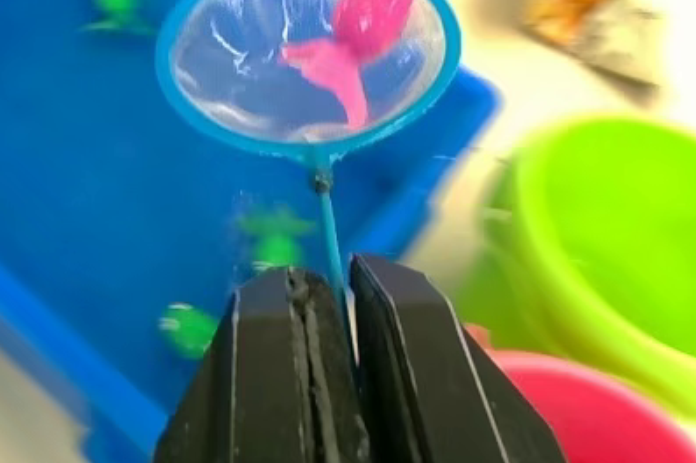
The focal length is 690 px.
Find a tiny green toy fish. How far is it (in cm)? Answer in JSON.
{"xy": [188, 327], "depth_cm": 25.8}
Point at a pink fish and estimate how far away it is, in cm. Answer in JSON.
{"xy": [370, 13], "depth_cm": 18.0}
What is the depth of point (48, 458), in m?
0.236
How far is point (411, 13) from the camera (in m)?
0.178
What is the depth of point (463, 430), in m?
0.061
